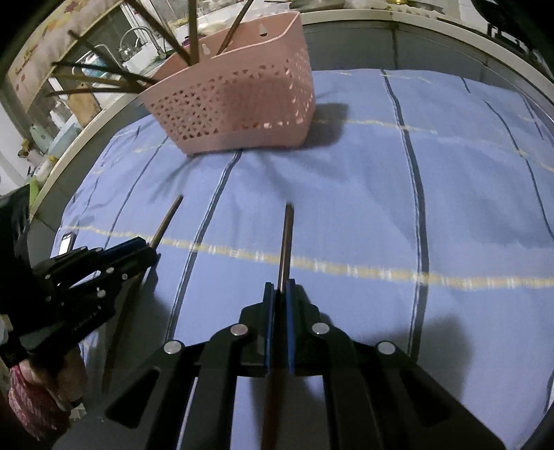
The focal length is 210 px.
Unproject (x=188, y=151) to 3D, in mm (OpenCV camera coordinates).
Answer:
(-107, -101, 221)

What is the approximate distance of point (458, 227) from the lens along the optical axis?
108 mm

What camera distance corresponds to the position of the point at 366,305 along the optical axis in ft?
0.36

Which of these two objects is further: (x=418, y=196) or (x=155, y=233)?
(x=155, y=233)

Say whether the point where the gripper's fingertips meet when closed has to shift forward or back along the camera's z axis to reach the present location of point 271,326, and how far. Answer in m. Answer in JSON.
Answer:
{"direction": "back", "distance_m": 0.043}

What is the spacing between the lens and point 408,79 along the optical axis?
21.2 centimetres

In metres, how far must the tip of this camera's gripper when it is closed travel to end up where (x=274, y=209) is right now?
0.06

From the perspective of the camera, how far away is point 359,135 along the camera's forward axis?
0.560ft

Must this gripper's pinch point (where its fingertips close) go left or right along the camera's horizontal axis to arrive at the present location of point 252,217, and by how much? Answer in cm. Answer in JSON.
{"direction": "left", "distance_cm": 2.1}

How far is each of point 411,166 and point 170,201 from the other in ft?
0.75

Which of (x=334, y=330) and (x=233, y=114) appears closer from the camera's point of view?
(x=334, y=330)

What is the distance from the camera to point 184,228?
17.7 cm

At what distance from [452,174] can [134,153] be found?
452 mm

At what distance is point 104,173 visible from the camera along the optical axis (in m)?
0.31

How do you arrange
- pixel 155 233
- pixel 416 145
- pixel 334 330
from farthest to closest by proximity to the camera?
pixel 155 233, pixel 416 145, pixel 334 330

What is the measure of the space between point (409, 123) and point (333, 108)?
8.7 cm

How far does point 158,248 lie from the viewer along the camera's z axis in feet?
0.58

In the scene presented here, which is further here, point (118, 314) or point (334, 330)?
point (118, 314)

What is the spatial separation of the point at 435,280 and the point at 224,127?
0.687 ft

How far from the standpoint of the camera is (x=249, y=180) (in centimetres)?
17.9

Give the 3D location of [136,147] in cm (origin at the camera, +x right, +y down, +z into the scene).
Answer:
(-27.3, -17.1, 31.2)

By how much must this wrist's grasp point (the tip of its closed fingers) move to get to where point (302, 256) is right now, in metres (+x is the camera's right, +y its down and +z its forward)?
(0.014, -0.024, 0.007)

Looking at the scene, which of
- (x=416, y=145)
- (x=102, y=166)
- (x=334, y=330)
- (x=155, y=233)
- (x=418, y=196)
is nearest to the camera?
(x=334, y=330)

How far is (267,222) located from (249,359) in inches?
4.07

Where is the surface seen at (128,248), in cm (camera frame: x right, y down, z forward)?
(-13.9, 1.1, 16.0)

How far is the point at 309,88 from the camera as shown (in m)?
0.17

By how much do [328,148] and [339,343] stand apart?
156 mm
